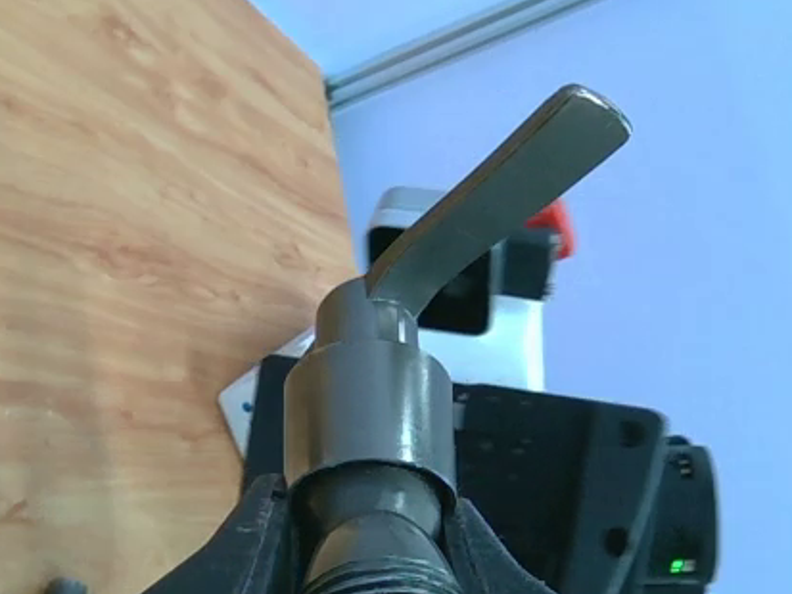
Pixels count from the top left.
What length does the thin lever handle seen at (x=570, y=137) have?
A. 82 millimetres
B. 50 millimetres
Answer: B. 50 millimetres
From this vantage point, how far off is the thin lever handle seen at (x=570, y=137)?
A. 74 millimetres
B. 44 millimetres
C. 122 millimetres
Answer: C. 122 millimetres
